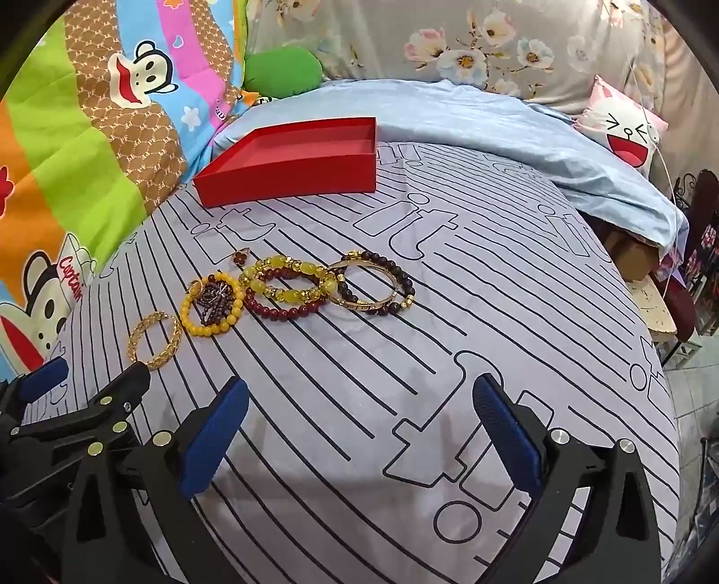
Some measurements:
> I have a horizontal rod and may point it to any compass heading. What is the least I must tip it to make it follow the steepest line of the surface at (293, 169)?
89°
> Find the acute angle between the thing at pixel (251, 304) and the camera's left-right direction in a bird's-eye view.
10°
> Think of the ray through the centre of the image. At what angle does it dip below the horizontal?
47°
